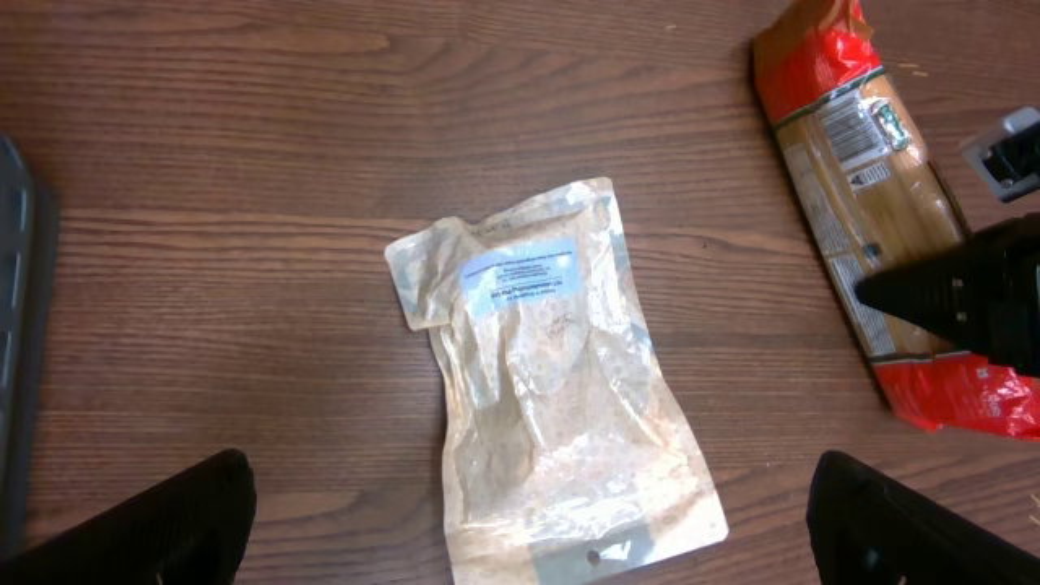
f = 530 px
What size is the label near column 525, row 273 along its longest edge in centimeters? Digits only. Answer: 7.2
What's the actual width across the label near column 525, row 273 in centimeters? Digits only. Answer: 3.3
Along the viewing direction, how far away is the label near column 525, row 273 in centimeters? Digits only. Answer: 30.7
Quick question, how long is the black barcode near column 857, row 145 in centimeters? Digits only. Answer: 4.2
